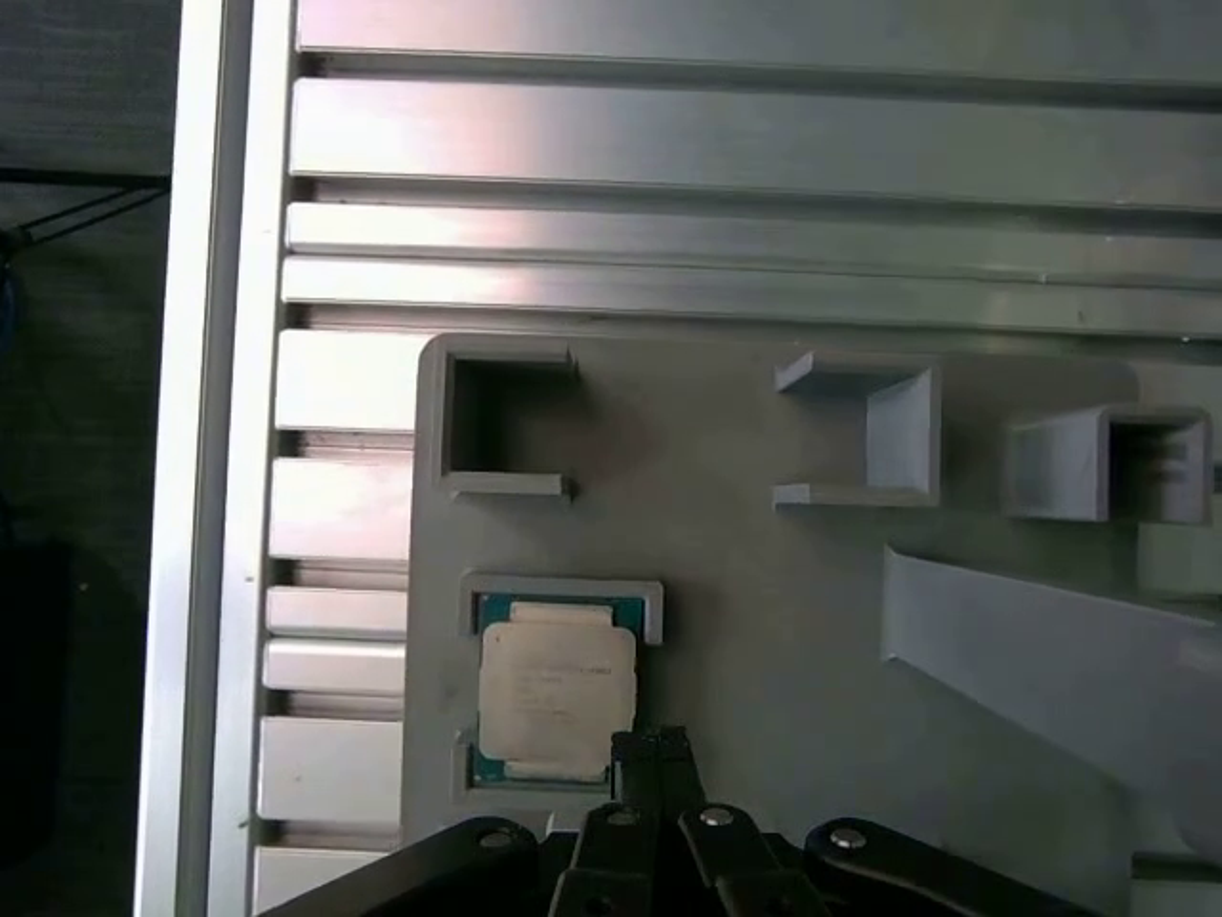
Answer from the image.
Question: Quick one: is the cpu under 2 cm wide?
Answer: no

